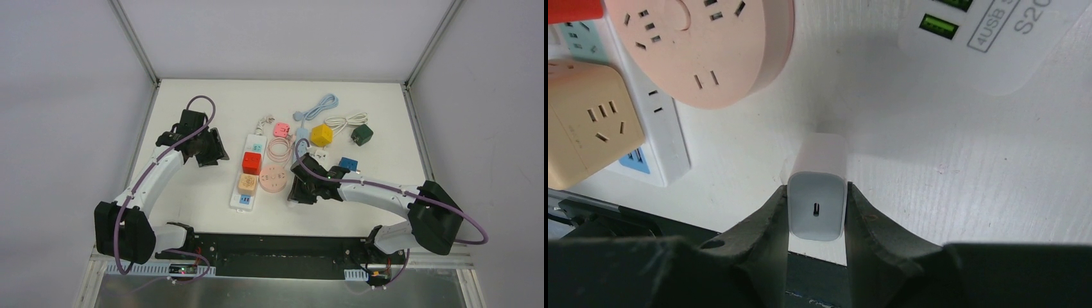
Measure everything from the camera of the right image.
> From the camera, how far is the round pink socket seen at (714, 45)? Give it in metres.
0.137 metres
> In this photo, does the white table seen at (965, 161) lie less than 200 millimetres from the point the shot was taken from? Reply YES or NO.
YES
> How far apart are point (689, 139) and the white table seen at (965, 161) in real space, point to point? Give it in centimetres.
20.3 centimetres
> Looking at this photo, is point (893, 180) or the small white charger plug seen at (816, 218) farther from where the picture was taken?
point (893, 180)
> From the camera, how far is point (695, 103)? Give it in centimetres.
16.1 centimetres
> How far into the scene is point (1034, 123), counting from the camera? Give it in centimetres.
12.9 centimetres
